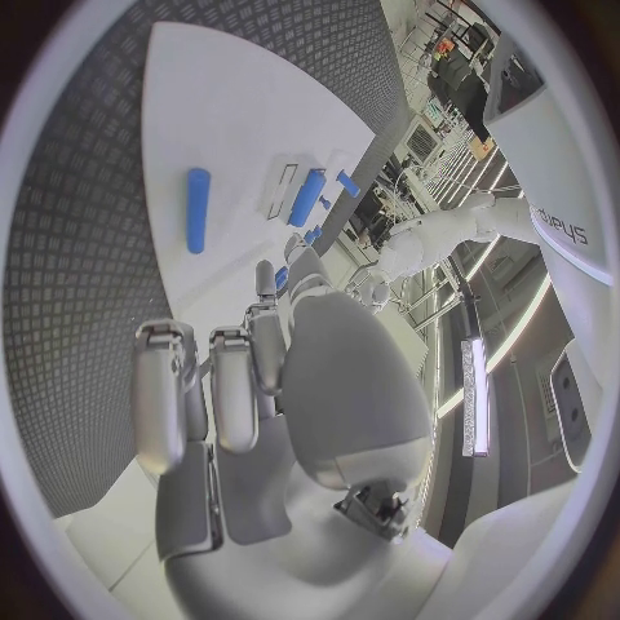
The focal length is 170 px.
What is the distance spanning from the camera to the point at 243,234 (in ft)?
0.585

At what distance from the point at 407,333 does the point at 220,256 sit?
1402 mm

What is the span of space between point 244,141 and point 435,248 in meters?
0.455

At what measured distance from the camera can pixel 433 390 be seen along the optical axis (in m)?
1.798

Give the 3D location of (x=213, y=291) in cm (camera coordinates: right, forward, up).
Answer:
(-11.3, 20.2, 1.8)

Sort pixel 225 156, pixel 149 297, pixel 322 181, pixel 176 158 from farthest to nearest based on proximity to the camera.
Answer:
pixel 322 181
pixel 149 297
pixel 225 156
pixel 176 158

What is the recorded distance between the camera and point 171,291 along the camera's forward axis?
136 millimetres

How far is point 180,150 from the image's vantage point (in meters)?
0.068

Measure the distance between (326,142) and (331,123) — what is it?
0.023 meters

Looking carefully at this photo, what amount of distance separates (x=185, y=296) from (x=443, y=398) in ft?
8.482

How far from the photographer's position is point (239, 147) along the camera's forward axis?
0.100m

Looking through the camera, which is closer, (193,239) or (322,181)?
(193,239)

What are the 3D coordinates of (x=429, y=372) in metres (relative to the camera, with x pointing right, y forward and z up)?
(1.741, 1.982, -0.704)

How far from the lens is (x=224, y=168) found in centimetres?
10.2

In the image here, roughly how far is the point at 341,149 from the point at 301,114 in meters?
0.127

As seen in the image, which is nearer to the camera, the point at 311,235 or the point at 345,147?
the point at 345,147

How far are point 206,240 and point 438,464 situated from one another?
236.1 cm

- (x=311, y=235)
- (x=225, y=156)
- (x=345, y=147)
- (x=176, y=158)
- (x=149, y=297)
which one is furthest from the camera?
(x=311, y=235)

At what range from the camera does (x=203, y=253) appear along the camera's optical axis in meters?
0.144

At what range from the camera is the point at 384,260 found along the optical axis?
0.394m

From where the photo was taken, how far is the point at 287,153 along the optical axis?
142mm

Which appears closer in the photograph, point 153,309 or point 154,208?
point 154,208

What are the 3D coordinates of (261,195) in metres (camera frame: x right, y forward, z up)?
(-0.042, 0.158, 0.091)
